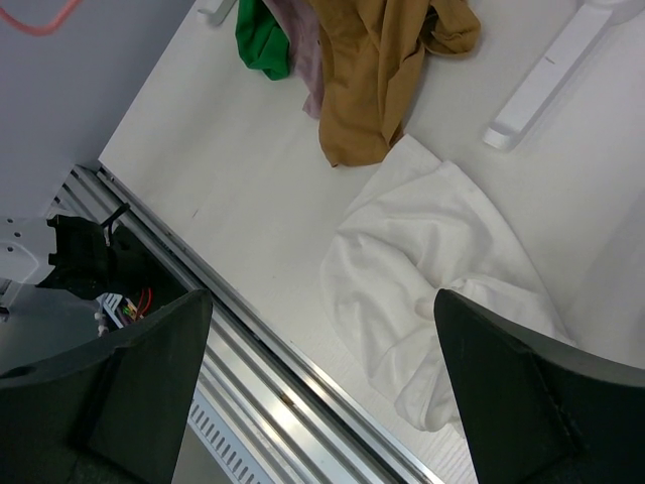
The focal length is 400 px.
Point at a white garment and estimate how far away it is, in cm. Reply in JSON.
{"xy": [421, 232], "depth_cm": 41.1}
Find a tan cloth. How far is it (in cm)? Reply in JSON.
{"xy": [375, 40], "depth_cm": 44.7}
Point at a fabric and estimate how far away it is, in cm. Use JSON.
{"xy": [263, 42], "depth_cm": 55.0}
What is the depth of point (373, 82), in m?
0.449
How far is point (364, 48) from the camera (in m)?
0.462
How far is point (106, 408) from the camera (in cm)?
8.0
